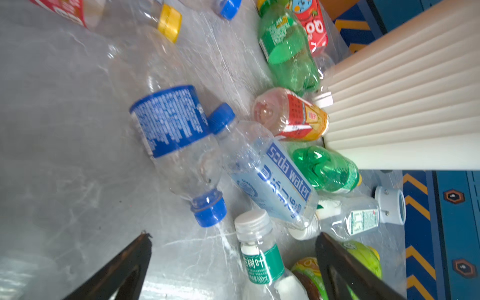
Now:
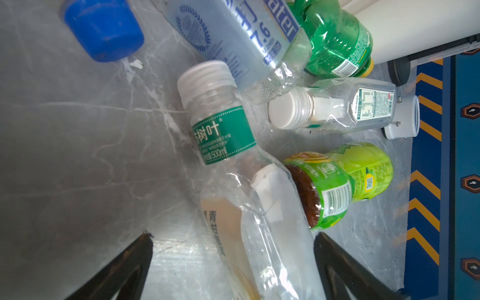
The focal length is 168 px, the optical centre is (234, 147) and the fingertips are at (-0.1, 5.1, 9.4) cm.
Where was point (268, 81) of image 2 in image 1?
[293, 224]
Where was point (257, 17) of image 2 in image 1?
[288, 194]
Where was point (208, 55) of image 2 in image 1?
[253, 199]
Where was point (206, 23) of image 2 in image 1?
[258, 193]
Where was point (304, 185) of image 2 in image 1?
[315, 297]
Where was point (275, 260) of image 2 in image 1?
out of view
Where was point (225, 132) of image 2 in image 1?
[267, 265]
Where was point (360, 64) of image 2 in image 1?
[351, 187]
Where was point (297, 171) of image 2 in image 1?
[309, 283]
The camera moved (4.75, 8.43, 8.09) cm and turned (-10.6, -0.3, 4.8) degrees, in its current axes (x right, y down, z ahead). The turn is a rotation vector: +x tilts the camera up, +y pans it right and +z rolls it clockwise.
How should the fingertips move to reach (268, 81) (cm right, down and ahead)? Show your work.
Match in image 1: (293, 224)
Lens distortion: small, but non-square pixels can throw off triangulation
Estimated depth ≈ 12.3 cm
Right of the camera ≈ 2.5 cm
Down from the camera ≈ -4.5 cm
Offset = (right, down, depth) - fingertips = (2.5, -4.5, 12.3) - (-0.1, 5.1, 9.4) = (2.6, -9.6, 2.9) cm
If I closed now, would that point be between the fingertips? no
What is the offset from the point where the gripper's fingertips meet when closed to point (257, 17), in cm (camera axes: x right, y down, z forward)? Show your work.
Match in image 1: (288, 194)
Lens distortion: small, but non-square pixels can throw off triangulation
Estimated depth ≈ 10.5 cm
Right of the camera ≈ 1.5 cm
Down from the camera ≈ -7.6 cm
Offset = (right, down, depth) - fingertips = (1.5, -7.6, 10.5) - (-0.1, 5.1, 9.4) = (1.6, -12.7, 1.1) cm
If I closed now, would that point be between the fingertips? no
